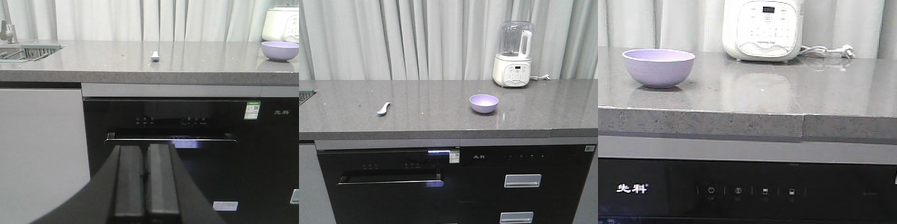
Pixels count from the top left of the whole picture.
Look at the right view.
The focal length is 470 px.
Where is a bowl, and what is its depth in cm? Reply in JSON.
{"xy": [659, 67], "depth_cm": 83.4}
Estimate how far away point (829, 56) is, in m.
1.353
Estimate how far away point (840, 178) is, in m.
0.822
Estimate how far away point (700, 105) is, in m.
0.782
